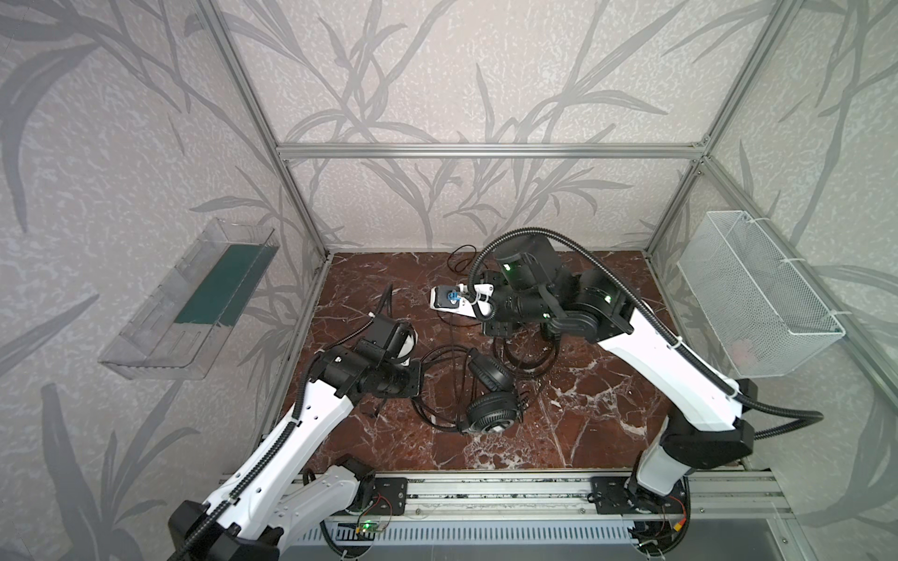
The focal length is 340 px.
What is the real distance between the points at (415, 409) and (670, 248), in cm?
100.1
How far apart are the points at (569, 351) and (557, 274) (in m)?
0.622
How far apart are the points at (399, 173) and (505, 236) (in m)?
0.714
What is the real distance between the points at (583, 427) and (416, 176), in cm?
83.8
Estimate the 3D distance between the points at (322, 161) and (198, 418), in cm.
71.0
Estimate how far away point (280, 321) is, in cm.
102.5
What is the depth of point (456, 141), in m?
0.972
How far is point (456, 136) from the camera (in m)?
0.957
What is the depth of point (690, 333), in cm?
107.3
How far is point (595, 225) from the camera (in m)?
1.215
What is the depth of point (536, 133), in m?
0.953
